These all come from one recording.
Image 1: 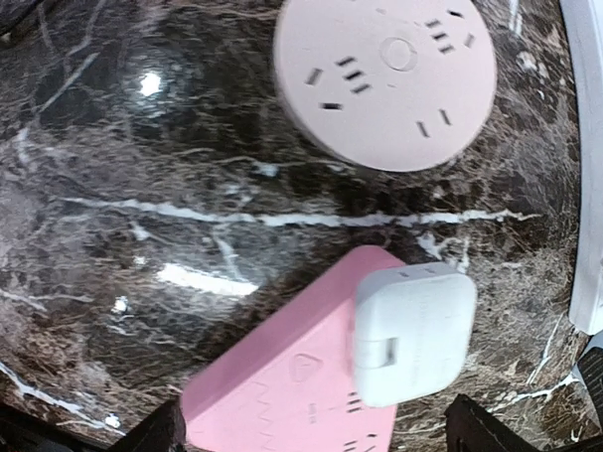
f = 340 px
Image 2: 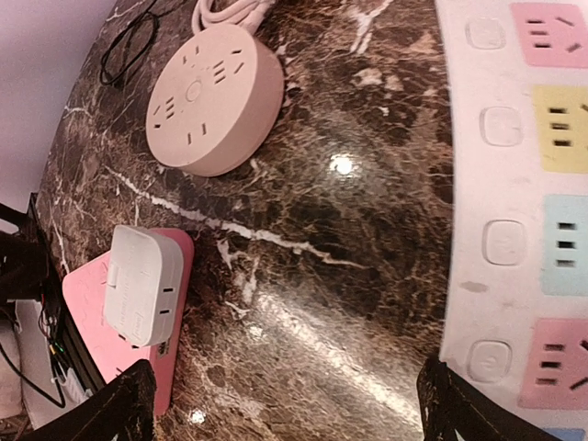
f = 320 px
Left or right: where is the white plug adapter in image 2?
left
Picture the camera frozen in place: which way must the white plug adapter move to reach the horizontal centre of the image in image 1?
left
